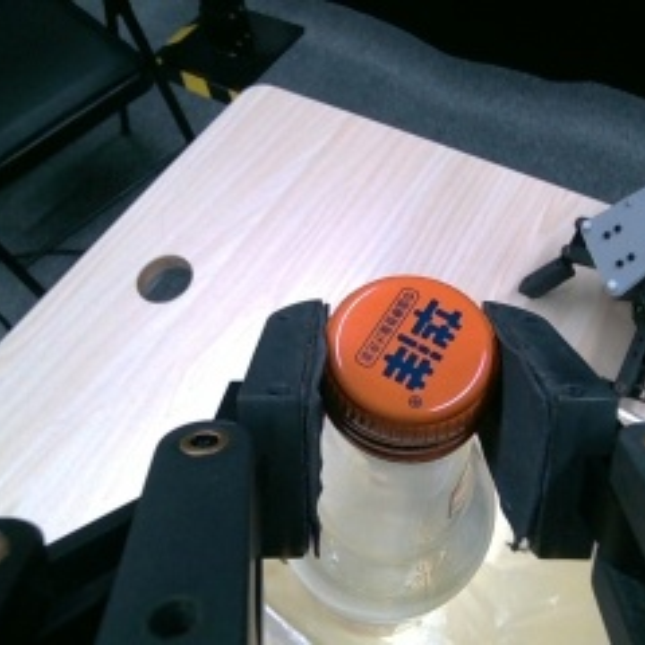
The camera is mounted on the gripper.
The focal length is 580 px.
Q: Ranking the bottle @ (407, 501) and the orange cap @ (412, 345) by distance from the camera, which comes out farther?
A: the bottle
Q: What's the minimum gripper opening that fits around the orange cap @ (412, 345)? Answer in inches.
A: about 1.0 inches
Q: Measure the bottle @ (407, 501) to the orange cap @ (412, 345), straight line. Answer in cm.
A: about 3.7 centimeters
